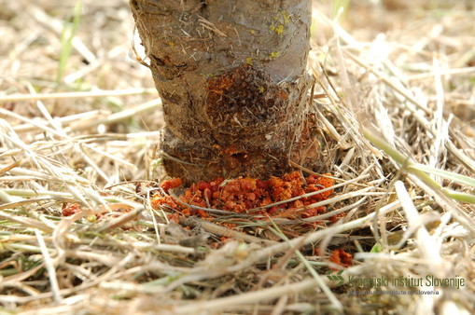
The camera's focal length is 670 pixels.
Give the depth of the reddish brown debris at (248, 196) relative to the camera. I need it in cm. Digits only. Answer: 35.4
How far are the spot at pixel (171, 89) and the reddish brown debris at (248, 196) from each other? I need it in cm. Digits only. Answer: 6.9
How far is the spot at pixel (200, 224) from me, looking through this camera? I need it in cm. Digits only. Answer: 34.3
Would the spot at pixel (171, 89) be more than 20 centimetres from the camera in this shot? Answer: yes
